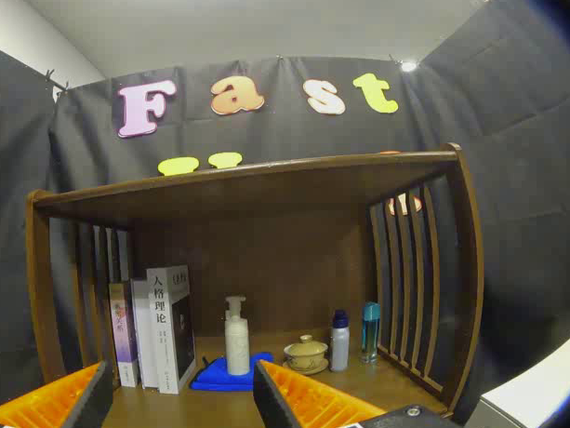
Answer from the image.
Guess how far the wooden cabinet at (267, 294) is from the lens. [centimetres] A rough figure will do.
about 63 cm
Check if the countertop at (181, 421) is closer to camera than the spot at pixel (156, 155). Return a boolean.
true
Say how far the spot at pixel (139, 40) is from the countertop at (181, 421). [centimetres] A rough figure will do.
about 293 cm
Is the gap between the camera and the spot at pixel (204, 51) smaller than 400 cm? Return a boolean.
true
